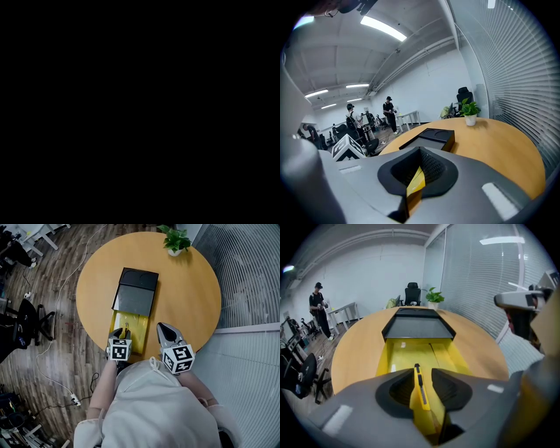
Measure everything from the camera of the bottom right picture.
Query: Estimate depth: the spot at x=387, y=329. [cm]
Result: 18.0 cm
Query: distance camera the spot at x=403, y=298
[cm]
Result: 209.8 cm
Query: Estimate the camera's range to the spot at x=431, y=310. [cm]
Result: 36.3 cm
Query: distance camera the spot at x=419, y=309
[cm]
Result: 35.4 cm
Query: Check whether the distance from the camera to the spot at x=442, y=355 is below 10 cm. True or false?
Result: false
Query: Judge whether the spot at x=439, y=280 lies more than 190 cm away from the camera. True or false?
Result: false
